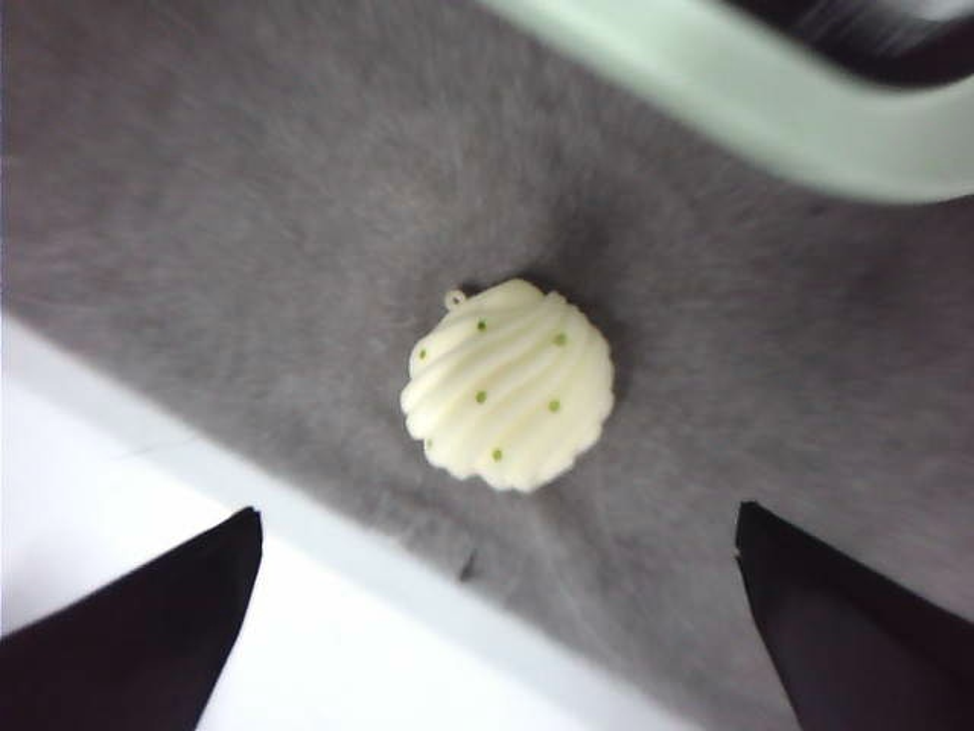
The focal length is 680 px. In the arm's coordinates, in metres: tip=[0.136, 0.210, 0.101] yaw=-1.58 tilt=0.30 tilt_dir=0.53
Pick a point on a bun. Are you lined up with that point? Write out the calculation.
Bun: at (510, 381)
Going straight down, the gripper lands at: (534, 457)
Offset right in the picture ≈ -0.006 m
Offset up in the picture ≈ 0.020 m
Picture right, in the arm's axes = (cos(yaw), sin(yaw)) = (cos(-1.58), sin(-1.58)) = (-0.009, -1.000)
Picture up, in the arm's axes = (-sin(yaw), cos(yaw)) = (1.000, -0.009)
Move = offset right × picture right + offset up × picture up = -0.006 × (-0.009, -1.000) + 0.020 × (1.000, -0.009) = (0.020, 0.006) m
Goal = tip + move = (0.136, 0.210) + (0.020, 0.006) = (0.156, 0.216) m
Distance to move = √(0.020² + 0.006²) = 0.021 m
Lined up (within 0.02 m)? 0.021 ≥ 0.02, so no
